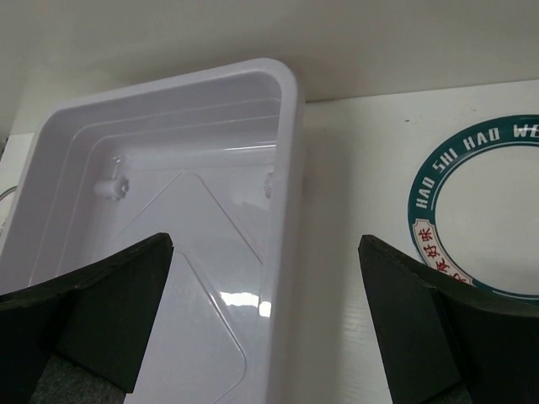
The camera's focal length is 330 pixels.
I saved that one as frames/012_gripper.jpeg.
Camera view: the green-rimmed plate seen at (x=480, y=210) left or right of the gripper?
right

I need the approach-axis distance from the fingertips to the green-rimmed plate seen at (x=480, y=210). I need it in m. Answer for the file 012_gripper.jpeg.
0.103 m

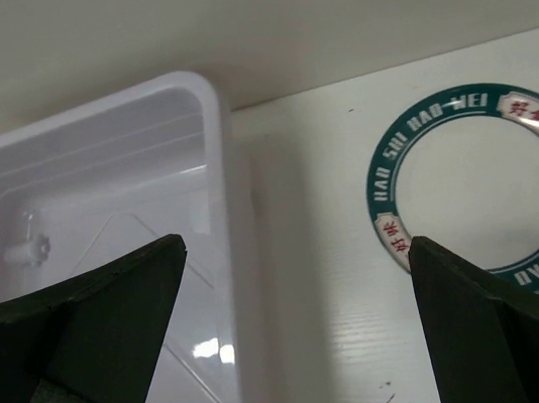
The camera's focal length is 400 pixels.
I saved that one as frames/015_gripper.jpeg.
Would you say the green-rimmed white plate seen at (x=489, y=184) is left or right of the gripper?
right

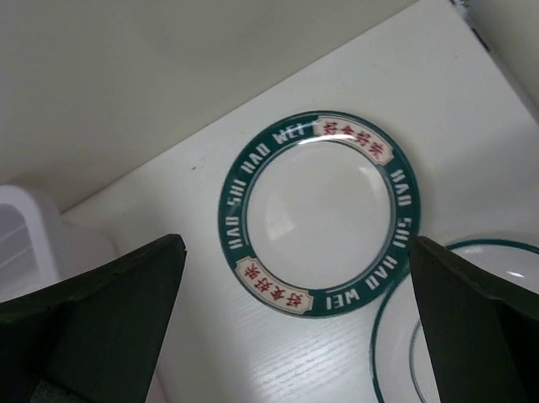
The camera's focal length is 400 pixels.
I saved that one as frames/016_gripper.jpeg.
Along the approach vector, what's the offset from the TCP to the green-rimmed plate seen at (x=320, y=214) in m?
0.131 m

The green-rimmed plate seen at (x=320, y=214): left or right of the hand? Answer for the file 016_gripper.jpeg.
right

